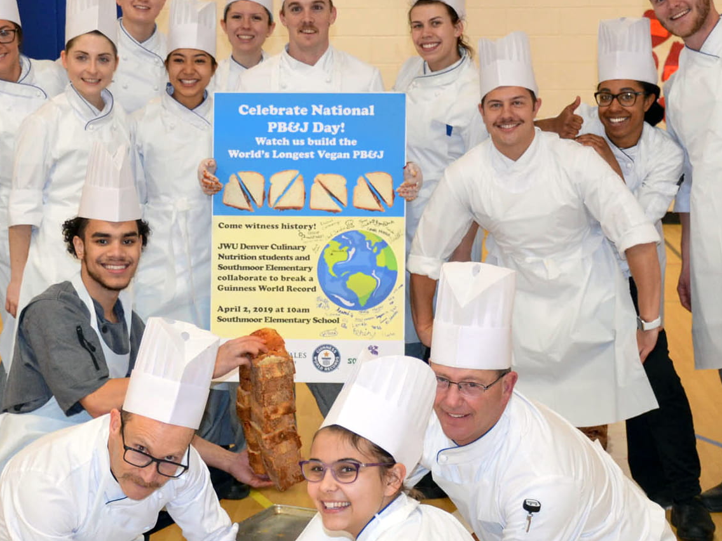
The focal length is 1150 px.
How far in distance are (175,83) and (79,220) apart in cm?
101

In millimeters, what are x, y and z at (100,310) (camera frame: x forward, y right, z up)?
(3350, -764, -117)

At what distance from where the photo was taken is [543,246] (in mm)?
3797

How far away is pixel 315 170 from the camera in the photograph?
403 cm

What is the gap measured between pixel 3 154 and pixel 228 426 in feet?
4.67

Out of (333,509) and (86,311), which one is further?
(86,311)

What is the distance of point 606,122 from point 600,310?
0.71 meters

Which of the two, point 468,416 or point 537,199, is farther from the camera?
point 537,199

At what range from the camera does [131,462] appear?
8.12 feet

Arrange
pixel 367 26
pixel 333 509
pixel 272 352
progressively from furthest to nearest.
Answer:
pixel 367 26, pixel 272 352, pixel 333 509

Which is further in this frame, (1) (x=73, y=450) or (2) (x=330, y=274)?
(2) (x=330, y=274)

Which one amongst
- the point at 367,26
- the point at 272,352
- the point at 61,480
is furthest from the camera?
the point at 367,26

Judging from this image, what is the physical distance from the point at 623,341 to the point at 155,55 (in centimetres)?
234

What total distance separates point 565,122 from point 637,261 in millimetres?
857

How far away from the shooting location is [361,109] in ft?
13.2

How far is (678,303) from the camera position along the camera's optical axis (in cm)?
794

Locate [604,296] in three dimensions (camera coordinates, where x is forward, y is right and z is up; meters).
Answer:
(3.81, 0.80, -0.08)

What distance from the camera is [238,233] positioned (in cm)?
403

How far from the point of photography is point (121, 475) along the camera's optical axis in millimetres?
2537

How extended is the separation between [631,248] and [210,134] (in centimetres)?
158

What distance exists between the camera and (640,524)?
9.08 ft

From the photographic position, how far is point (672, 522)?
13.3ft

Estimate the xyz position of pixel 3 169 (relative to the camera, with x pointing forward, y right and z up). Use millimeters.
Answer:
(4592, -1443, 407)
